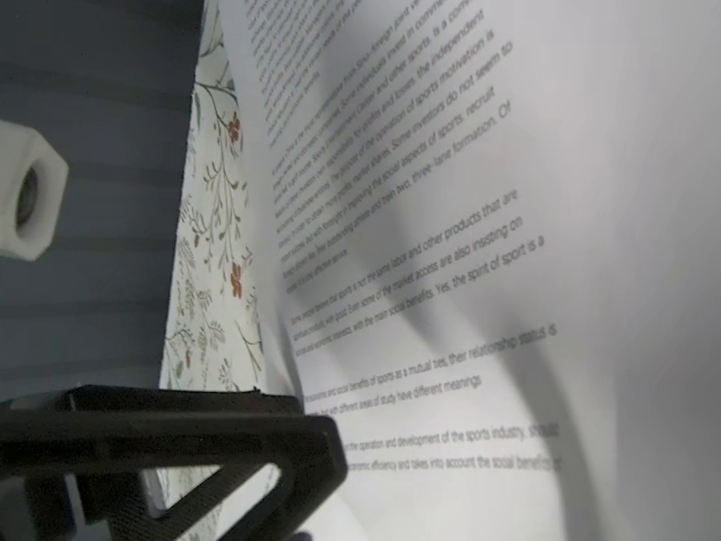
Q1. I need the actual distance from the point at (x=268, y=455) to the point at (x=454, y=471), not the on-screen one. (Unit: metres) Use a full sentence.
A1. The segment joining the point at (x=268, y=455) and the point at (x=454, y=471) has a length of 0.050 m.

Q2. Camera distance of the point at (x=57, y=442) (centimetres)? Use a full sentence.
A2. The point at (x=57, y=442) is at a depth of 10.9 cm.

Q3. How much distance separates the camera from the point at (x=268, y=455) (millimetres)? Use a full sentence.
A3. The estimated depth of the point at (x=268, y=455) from the camera is 121 mm.

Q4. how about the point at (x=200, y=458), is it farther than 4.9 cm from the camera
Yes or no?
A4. Yes.

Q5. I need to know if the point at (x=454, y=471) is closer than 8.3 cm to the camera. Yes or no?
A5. No.

